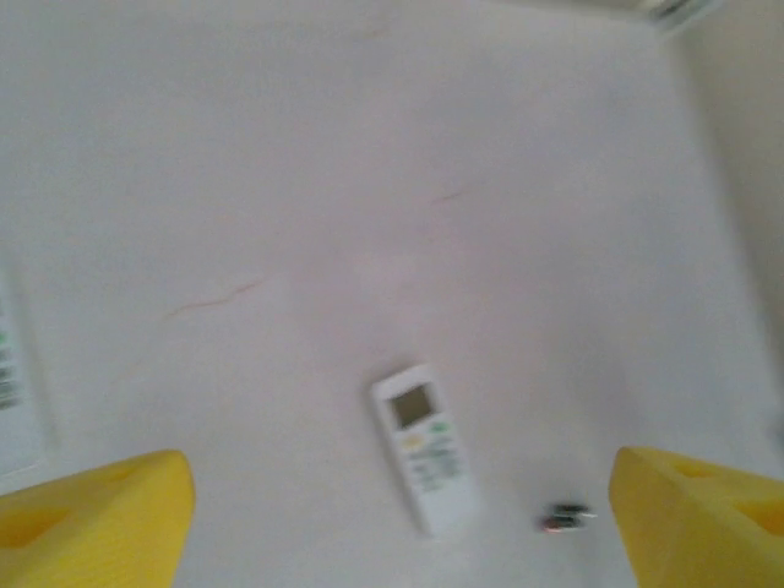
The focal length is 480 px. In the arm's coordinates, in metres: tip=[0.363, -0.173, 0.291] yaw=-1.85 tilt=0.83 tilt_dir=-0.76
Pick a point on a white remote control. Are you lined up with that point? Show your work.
White remote control: pixel (414, 419)
Going straight down, the gripper lands at: (219, 439)
Offset right in the picture ≈ 0.143 m
Offset up in the picture ≈ 0.014 m
Picture right, in the arm's axes = (cos(yaw), sin(yaw)) = (cos(-1.85), sin(-1.85)) = (-0.276, -0.961)
Picture up, in the arm's axes = (-sin(yaw), cos(yaw)) = (0.961, -0.276)
Move = offset right × picture right + offset up × picture up = 0.143 × (-0.276, -0.961) + 0.014 × (0.961, -0.276) = (-0.026, -0.141) m
Goal = tip + move = (0.363, -0.173) + (-0.026, -0.141) = (0.337, -0.314) m
Distance to move = √((-0.026)² + (-0.141)²) = 0.143 m
Lined up (within 0.02 m)? 0.143 ≥ 0.02, so no
